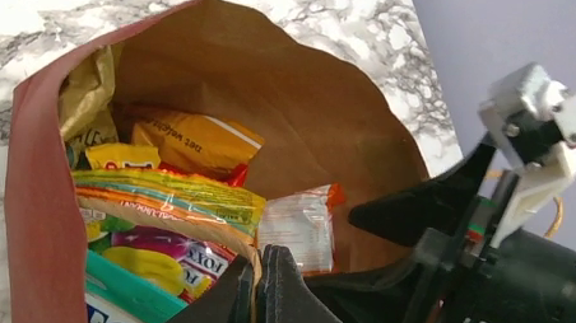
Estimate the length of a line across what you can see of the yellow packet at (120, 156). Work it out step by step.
Actual size ≈ 5.0 cm
Endpoints: (87, 156), (158, 156)
Size in the image = 158 - 87 = 71 px
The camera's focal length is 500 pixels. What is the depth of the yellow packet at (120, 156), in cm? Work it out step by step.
Depth = focal length * actual size / size in the image = 500 * 5.0 / 71 = 35.2 cm
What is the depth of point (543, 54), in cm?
73.7
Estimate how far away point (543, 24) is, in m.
0.727
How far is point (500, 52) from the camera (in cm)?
78.2
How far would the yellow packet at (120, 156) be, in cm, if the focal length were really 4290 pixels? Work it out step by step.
Depth = focal length * actual size / size in the image = 4290 * 5.0 / 71 = 302.1 cm
